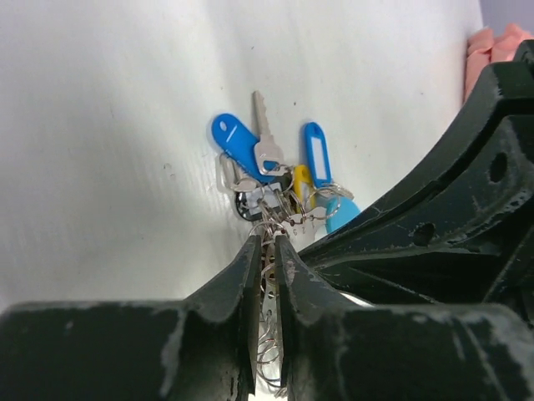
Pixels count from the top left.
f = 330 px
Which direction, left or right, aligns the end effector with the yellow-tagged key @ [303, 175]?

right

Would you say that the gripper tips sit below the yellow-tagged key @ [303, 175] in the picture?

yes

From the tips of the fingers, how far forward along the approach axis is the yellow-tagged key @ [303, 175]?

6.7 centimetres

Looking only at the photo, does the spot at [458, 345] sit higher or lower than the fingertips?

lower

